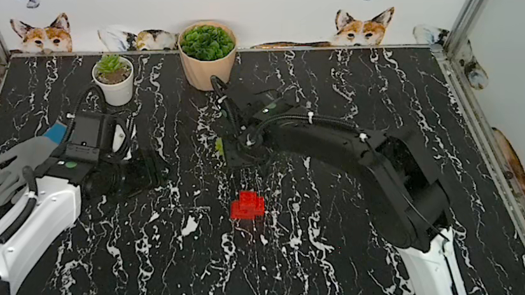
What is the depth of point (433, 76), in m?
1.19
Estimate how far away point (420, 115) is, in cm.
111.5
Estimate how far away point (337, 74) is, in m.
1.20
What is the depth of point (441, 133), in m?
1.08
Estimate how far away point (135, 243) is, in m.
0.92
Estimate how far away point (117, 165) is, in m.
0.76
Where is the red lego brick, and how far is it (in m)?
(249, 205), 0.912 m
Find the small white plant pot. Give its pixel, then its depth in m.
(115, 73), 1.092 m
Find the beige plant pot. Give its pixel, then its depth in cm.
(207, 48), 109.2 cm
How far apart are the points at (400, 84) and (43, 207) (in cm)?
91.9
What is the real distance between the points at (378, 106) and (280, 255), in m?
0.45
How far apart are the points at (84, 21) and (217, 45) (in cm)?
37.3
